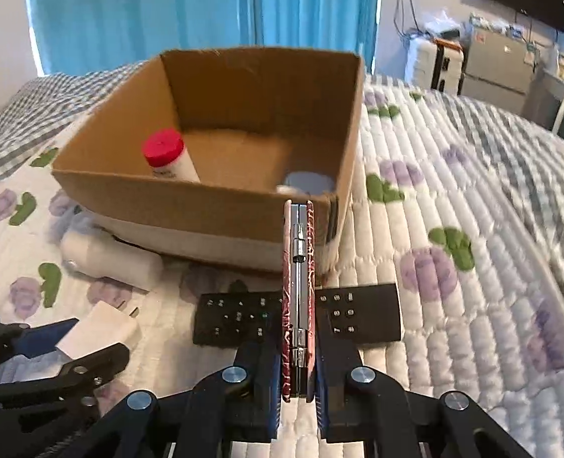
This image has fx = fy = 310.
is the soft quilted bedspread at (472, 299) nearer to camera compared to pixel (180, 20)
Answer: Yep
Where in the image can you see the red-capped bottle?
Answer: (167, 157)
From where the camera stands, is pixel (501, 44) or pixel (55, 399) closer?
Answer: Pixel (55, 399)
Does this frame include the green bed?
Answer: Nope
